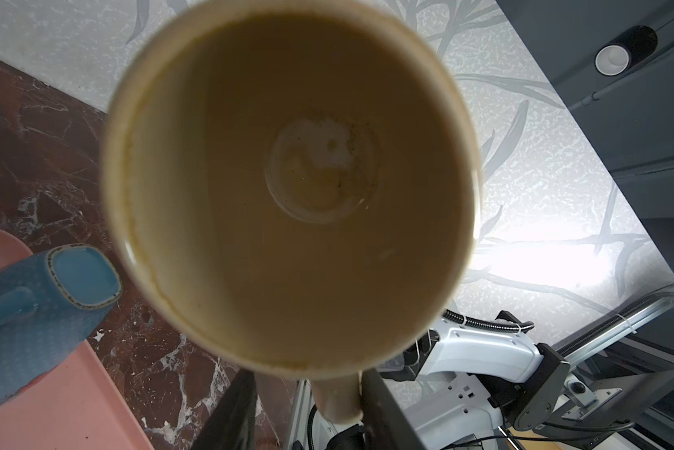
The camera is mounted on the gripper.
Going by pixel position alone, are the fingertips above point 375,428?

Yes.

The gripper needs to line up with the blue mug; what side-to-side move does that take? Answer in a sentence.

To be in line with the blue mug, the fingertips should slide 181 mm left.

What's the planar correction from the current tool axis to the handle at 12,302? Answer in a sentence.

The alignment correction needed for the handle at 12,302 in the gripper's frame is 177 mm left and 22 mm down.

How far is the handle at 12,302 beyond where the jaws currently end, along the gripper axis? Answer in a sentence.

Measured along the approach axis, the fingertips are short of the handle at 12,302 by 66 mm.

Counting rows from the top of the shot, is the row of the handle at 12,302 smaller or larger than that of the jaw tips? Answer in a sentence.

The row number is smaller for the handle at 12,302.

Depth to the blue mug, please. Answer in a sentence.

Judging by eye, the blue mug is 163 mm from the camera.

